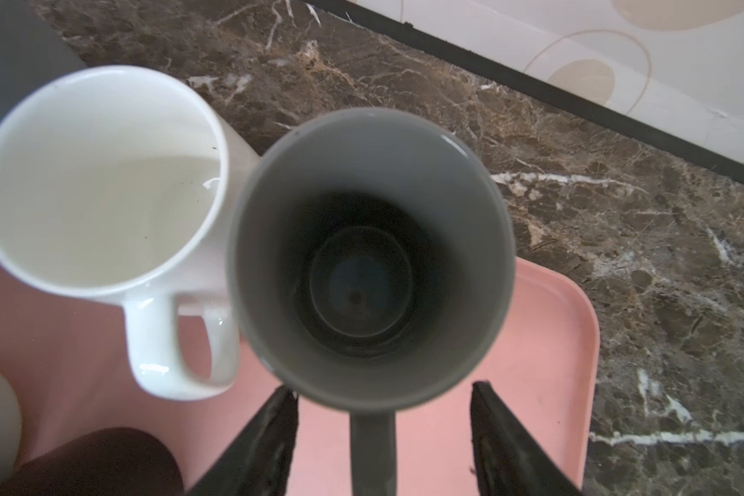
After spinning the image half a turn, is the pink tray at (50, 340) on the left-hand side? no
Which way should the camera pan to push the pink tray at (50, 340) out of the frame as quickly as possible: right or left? right
